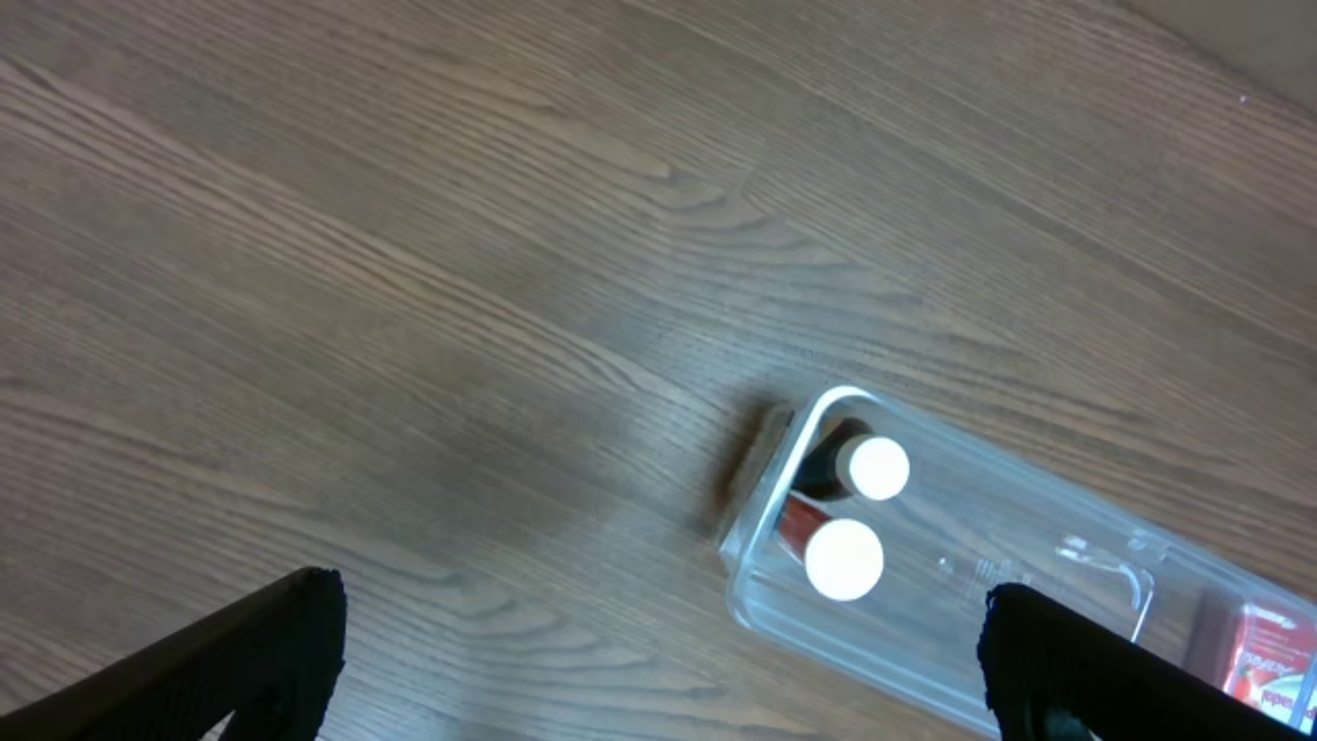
A gripper closing on the white cap at 844,548 needs an opening of about 3.4 cm.
From where the picture was taken, the white cap at 844,548 is about 28.4 cm away.
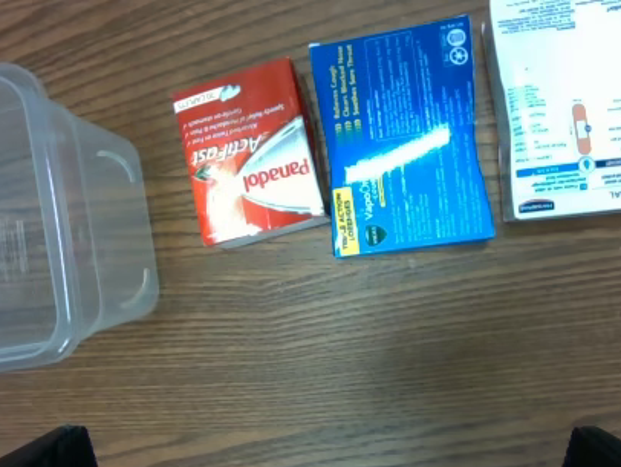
A gripper closing on the blue box at 395,86 needs an opening of about 7.3 cm.
From where the picture was taken, the blue box at 395,86 is about 24.9 cm away.
